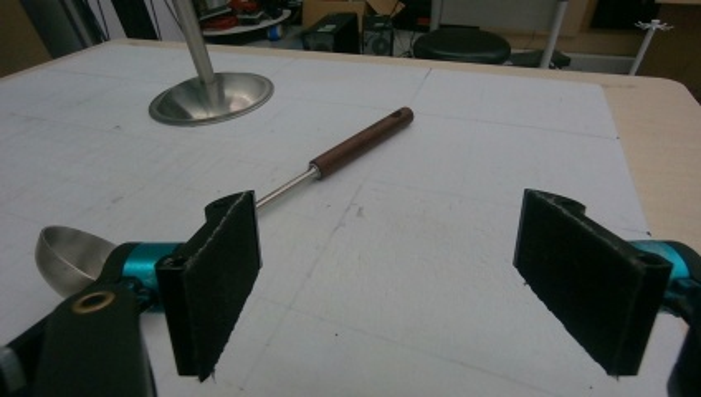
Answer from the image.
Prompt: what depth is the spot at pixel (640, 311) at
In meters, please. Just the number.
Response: 0.065

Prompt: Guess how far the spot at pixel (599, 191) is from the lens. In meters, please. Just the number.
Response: 0.258

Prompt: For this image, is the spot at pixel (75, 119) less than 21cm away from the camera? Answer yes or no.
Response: no

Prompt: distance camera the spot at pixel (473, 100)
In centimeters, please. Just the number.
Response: 38.4

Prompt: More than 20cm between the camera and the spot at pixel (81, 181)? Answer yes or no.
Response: yes

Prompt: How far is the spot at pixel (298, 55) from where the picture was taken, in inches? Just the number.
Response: 21.3

